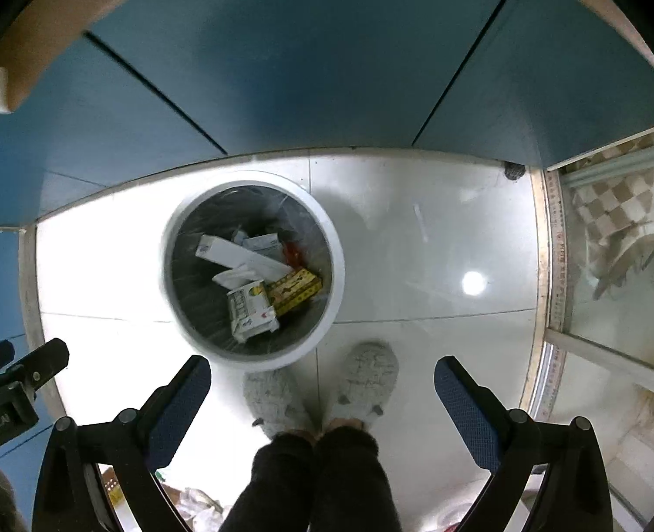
> I need to know which of the point at (245, 303) and the point at (292, 65) is farther from the camera.
I think the point at (245, 303).
> I need to know which of the point at (412, 388) and the point at (387, 89) is farther from the camera.
I think the point at (412, 388).
> I need to know which of the point at (512, 308) and the point at (136, 166) is farther from the camera.
I think the point at (512, 308).
> Camera-to-point at (362, 250) range?
Around 55.9 centimetres.
> how far away is the point at (245, 303) from the point at (136, 166)
Estimated: 35.6 centimetres.
